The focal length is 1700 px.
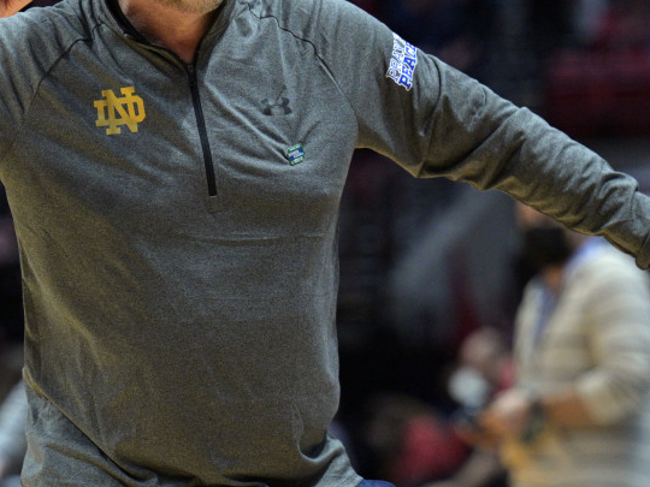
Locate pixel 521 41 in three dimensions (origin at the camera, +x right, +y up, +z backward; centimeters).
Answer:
(145, 149, -1262)

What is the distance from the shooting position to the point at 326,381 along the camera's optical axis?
3110mm

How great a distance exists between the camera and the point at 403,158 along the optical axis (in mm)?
3275

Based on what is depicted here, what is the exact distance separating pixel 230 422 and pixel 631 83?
9.17 metres

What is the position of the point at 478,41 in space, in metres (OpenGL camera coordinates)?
(1.14, 1.50, -12.69)

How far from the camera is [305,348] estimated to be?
306cm

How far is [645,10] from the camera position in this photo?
12429 millimetres

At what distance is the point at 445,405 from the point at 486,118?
8.22 m

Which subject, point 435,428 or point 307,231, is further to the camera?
point 435,428

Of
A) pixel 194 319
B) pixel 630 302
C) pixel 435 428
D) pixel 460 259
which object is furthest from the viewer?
pixel 460 259

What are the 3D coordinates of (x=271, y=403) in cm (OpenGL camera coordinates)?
(-9, -28, -300)

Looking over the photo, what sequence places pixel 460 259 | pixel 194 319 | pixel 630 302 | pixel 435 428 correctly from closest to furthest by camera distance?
pixel 194 319 → pixel 630 302 → pixel 435 428 → pixel 460 259

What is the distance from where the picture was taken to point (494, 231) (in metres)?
11.6

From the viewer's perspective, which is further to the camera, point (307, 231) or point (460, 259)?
point (460, 259)

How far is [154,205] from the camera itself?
2980 millimetres

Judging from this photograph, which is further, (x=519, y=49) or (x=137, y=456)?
(x=519, y=49)

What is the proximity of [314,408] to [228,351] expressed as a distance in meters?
0.21

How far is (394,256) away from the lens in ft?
39.6

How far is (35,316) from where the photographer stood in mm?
3139

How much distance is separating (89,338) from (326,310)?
1.46 ft

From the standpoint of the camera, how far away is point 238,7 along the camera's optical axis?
324 centimetres

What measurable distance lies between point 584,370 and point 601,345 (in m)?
0.19

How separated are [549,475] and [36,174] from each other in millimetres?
2923
